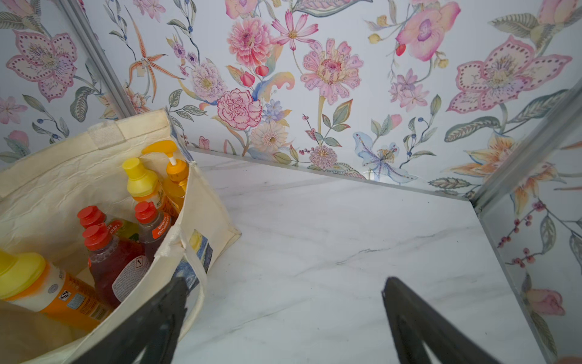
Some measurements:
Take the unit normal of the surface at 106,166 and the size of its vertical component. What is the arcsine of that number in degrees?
~6°

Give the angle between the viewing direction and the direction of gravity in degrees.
~44°

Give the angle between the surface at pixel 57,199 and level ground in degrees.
~82°

